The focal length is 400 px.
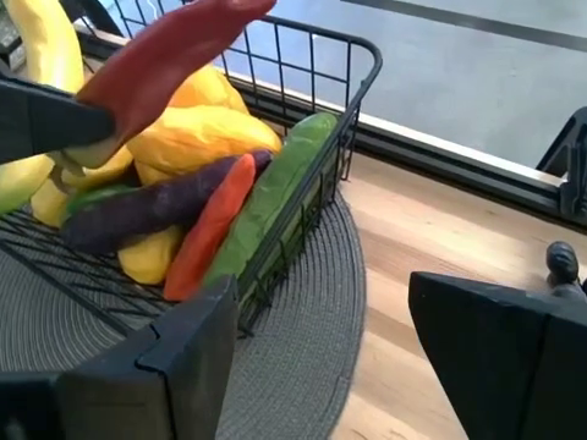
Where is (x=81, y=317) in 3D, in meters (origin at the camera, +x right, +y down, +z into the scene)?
(-0.180, 0.082, 0.331)

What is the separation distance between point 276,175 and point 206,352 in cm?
19.0

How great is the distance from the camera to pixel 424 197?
1.108 ft

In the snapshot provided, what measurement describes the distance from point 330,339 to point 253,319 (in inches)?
2.38

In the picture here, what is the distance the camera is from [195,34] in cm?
18.7

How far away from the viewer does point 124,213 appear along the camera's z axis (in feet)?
0.90

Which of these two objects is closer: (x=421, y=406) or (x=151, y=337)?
(x=151, y=337)

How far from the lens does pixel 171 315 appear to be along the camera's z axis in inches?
3.01

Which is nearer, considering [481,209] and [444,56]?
[481,209]

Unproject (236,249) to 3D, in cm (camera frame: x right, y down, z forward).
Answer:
(-3.6, 1.9, 25.2)

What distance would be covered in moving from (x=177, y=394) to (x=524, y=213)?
1.080 ft

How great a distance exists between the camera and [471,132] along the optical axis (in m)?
1.36

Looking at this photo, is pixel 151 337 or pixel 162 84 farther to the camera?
pixel 162 84

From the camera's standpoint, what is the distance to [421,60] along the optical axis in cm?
153.8

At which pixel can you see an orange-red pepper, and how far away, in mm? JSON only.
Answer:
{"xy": [210, 230], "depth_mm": 263}

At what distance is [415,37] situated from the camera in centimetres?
160.2

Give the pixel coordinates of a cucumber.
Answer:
[284, 190]

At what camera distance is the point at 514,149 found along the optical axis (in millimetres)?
1301

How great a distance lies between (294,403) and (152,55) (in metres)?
0.24
